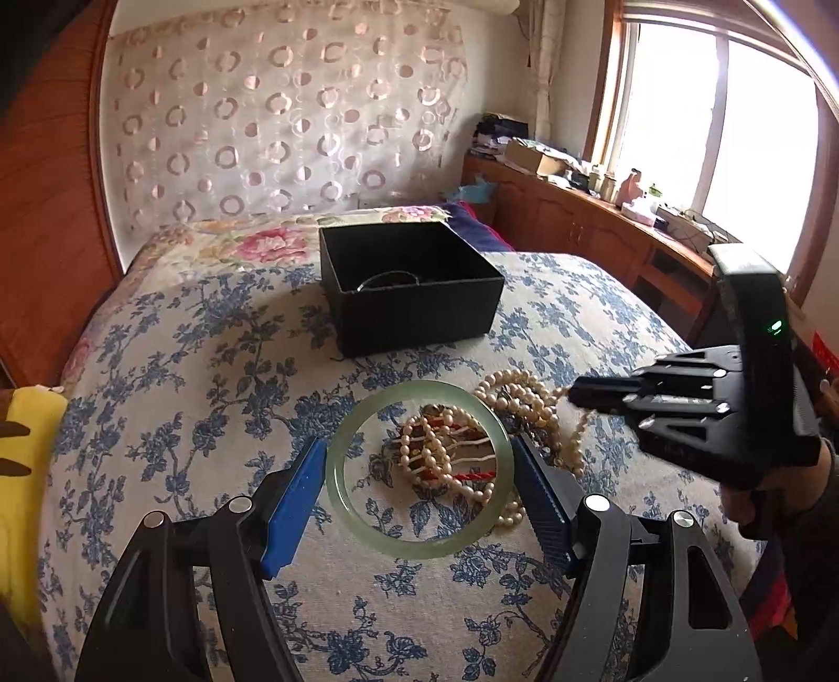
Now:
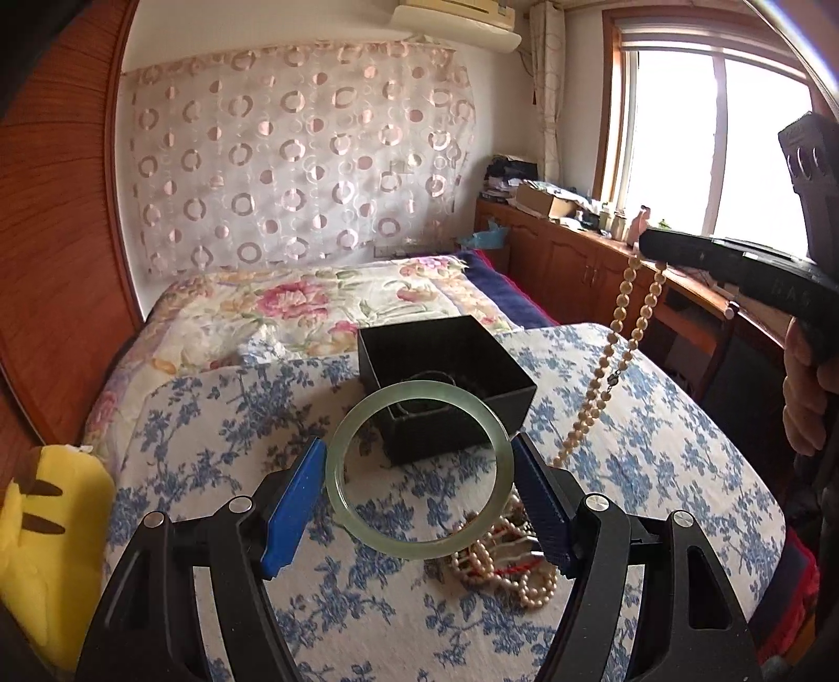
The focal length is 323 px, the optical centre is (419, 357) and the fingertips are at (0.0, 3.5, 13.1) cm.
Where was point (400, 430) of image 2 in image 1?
[348, 307]
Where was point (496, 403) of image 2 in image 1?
[459, 286]
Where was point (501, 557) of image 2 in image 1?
[461, 458]
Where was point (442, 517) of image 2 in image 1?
[395, 412]
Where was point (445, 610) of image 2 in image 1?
[392, 520]
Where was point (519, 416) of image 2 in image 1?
[486, 310]
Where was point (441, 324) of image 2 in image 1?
[407, 228]
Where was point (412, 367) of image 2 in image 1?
[375, 267]
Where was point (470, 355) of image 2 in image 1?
[438, 260]
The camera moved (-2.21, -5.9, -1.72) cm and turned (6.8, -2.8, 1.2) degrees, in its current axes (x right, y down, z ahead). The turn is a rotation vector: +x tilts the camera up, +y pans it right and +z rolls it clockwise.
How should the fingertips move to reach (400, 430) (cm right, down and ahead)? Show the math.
Match in image 1: (348, 307)
Lens distortion: small
Without the rotation = (348, 307) rotated by (-6.8, 2.8, -1.2) degrees = (364, 347)
Shift in y = 347 - 430 = -83 px
Pixels from centre = 347 - 357 = -10 px
Depth = (focal length × move down - pixels from centre × move ahead) / shift = (323 × (-5.9) - (-10) × (-1.72)) / (-83) = (-1905.7 - 17.2) / (-83) = -1922.9 / (-83) = 23.2 cm
Right of the camera ≈ -1.3 cm
Down from the camera ≈ 5.4 cm
From the fingertips = (right, down, depth) - fingertips = (-1.3, 5.4, 23.2) - (0.0, 3.5, 13.1) = (-1.3, 1.9, 10.1) cm
Between the fingers? no
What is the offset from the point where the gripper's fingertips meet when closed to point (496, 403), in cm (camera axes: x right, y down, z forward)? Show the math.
Match in image 1: (459, 286)
Lens distortion: small
Without the rotation = (459, 286) rotated by (-6.8, 2.8, -1.2) degrees = (473, 324)
Shift in y = 324 - 403 = -79 px
Pixels from centre = 324 - 357 = -33 px
Depth = (focal length × move down - pixels from centre × move ahead) / shift = (323 × (-5.9) - (-33) × (-1.72)) / (-79) = (-1905.7 - 56.76) / (-79) = -1962.46 / (-79) = 24.8 cm
Right of the camera ≈ 6.1 cm
Down from the camera ≈ 3.6 cm
From the fingertips = (right, down, depth) - fingertips = (6.1, 3.6, 24.8) - (0.0, 3.5, 13.1) = (6.1, 0.1, 11.7) cm
Between the fingers? no
